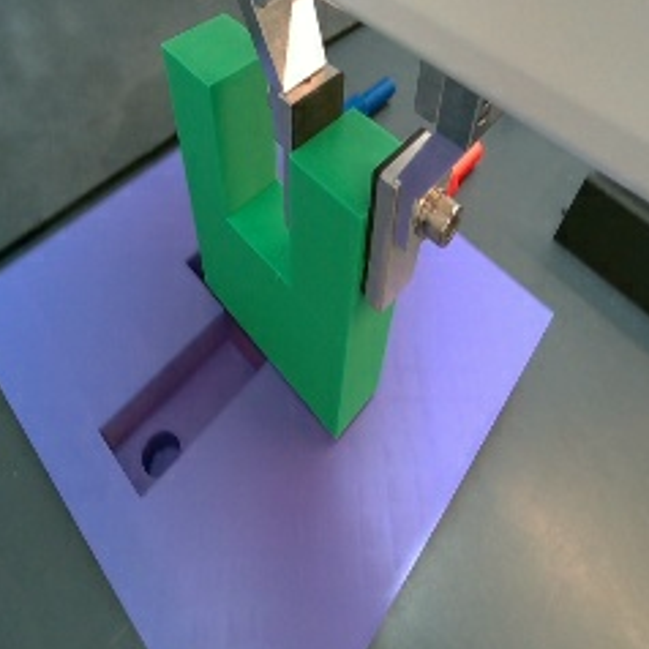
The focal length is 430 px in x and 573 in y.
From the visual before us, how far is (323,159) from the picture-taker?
0.13 m

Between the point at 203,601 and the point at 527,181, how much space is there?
36.7cm

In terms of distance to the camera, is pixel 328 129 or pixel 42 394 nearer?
pixel 328 129

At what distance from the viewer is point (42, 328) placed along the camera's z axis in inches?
8.49

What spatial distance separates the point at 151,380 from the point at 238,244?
0.236 feet

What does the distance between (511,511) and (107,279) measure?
0.25 metres

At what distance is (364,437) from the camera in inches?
8.03

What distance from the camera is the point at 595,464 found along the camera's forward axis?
26.7 cm

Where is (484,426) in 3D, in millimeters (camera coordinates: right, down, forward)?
(79, 38, 211)

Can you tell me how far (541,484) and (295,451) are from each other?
160 mm

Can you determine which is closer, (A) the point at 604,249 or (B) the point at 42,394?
(B) the point at 42,394

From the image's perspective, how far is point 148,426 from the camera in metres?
0.22

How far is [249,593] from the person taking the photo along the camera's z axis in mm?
169

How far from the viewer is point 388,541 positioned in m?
0.18

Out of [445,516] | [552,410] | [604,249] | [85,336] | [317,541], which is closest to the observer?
[317,541]

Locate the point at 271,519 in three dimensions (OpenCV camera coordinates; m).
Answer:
(-0.023, 0.063, 0.183)

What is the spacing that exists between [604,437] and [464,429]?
13.2 cm

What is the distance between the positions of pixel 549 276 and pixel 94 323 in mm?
320

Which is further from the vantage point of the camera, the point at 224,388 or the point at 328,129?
the point at 224,388

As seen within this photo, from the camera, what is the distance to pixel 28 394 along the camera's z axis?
19.9 cm

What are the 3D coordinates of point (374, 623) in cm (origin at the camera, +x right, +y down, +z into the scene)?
(2.0, 8.9, 16.8)

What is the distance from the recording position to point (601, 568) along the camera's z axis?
239 millimetres

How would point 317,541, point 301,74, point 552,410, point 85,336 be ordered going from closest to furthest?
1. point 301,74
2. point 317,541
3. point 85,336
4. point 552,410
